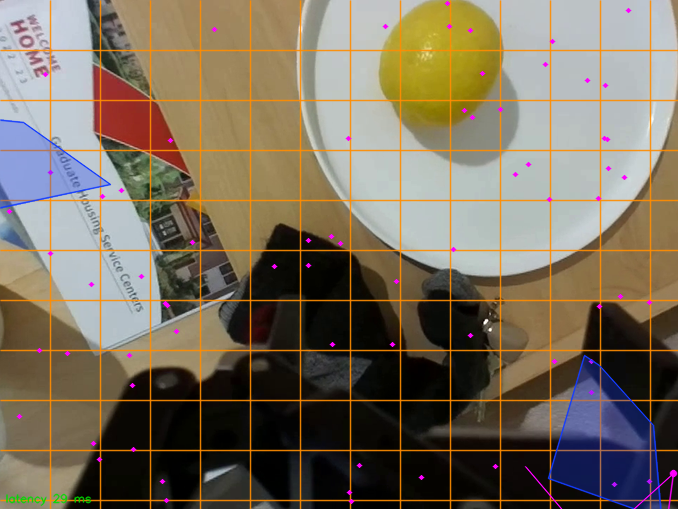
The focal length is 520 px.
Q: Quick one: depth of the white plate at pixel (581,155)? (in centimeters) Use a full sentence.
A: In camera coordinates, the white plate at pixel (581,155) has a depth of 36.3 cm.
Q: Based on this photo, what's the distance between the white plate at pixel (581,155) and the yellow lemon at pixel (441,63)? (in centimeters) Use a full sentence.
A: The 3D distance between the white plate at pixel (581,155) and the yellow lemon at pixel (441,63) comes to 15.5 cm.
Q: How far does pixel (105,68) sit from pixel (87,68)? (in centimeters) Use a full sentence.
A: Pixel (87,68) and pixel (105,68) are 1.0 cm apart.
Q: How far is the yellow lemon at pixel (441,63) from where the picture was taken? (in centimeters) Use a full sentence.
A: The photo places the yellow lemon at pixel (441,63) at a depth of 26.7 cm.
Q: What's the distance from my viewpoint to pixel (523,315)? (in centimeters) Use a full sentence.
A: From the lens, pixel (523,315) is about 38.1 cm away.
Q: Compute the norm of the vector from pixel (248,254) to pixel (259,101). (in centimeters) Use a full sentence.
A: distance from pixel (248,254) to pixel (259,101) is roughly 9.6 cm
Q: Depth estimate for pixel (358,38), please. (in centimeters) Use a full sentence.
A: The distance between the camera and pixel (358,38) comes out to 31.9 cm.
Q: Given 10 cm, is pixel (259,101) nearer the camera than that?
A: nope
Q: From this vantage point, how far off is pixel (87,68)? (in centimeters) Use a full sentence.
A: The camera is separated from pixel (87,68) by 33.1 cm.
